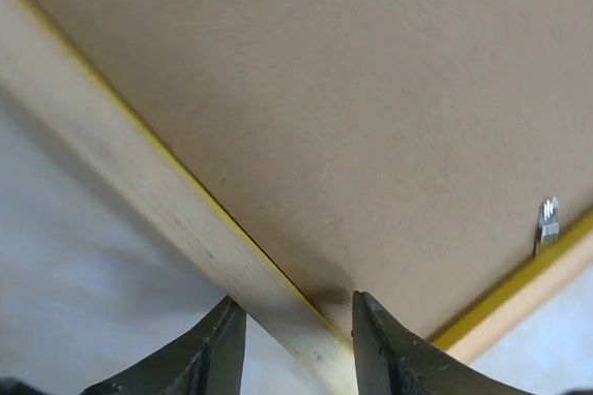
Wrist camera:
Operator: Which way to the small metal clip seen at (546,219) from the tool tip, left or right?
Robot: Right
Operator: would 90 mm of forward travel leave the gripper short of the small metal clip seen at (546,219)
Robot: No
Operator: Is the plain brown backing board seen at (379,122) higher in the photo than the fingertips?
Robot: Yes
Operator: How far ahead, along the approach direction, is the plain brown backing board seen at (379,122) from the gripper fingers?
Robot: 3.5 cm
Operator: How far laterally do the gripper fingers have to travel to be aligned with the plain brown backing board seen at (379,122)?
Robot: Right 2.4 cm
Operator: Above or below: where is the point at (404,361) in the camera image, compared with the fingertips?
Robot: Below
